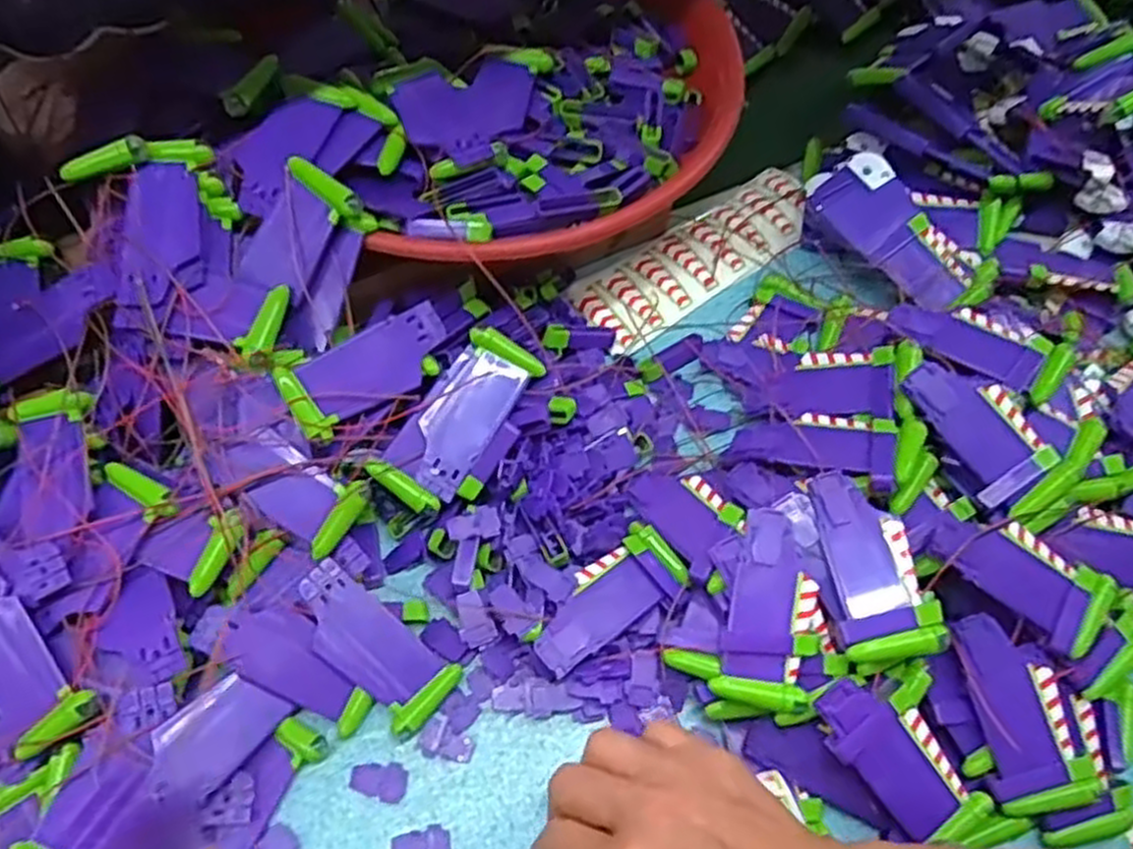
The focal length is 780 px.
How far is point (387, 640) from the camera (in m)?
0.380
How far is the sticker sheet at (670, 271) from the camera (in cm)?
51.4
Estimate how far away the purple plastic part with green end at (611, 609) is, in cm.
39.7
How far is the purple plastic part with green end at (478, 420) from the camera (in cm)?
41.1
